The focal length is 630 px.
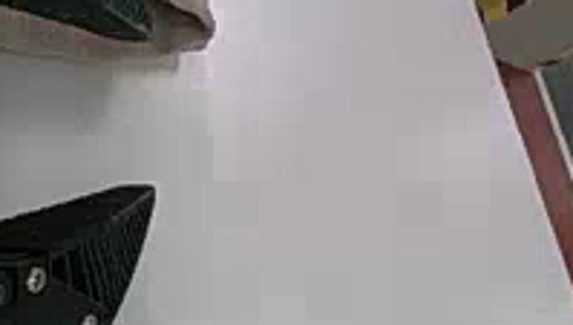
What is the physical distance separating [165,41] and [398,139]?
17.6 cm

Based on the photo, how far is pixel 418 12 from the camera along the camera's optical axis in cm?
48.3

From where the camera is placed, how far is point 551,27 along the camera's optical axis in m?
2.53

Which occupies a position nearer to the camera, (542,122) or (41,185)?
(41,185)

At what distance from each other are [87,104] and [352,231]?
5.94 inches

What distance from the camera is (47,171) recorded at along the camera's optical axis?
0.23 meters

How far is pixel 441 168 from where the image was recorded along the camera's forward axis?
1.384 ft

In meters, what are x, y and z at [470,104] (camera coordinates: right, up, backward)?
(0.150, 0.046, -0.490)

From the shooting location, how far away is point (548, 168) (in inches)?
112.36

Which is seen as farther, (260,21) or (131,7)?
(260,21)

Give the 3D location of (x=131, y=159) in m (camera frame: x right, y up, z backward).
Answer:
(-0.060, 0.002, -0.259)

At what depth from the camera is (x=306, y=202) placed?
31.9 centimetres

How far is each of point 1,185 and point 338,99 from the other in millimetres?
197

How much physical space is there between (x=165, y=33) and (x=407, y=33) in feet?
0.77

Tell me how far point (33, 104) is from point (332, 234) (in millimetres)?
154

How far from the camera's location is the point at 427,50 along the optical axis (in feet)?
1.54

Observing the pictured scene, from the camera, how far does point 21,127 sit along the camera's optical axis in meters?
0.23

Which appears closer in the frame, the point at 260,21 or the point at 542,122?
the point at 260,21

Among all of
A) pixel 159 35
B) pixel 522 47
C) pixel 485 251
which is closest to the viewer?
pixel 159 35

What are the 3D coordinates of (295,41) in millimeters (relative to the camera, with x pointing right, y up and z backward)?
(6, 70, -360)

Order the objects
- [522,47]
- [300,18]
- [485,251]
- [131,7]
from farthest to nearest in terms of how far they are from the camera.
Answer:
[522,47] > [485,251] > [300,18] > [131,7]

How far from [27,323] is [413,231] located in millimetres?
263

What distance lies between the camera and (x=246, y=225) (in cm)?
28.7
